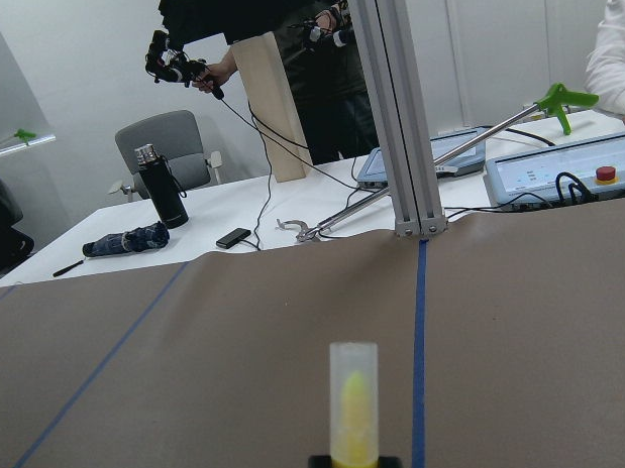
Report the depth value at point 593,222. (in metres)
I'd say 0.563 metres.
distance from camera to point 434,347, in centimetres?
45.6 centimetres from the camera.
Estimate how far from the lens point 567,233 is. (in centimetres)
About 55.9 centimetres.
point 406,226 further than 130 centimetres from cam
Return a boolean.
False
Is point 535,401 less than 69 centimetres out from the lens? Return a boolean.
True
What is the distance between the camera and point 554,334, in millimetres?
427 millimetres, roughly.
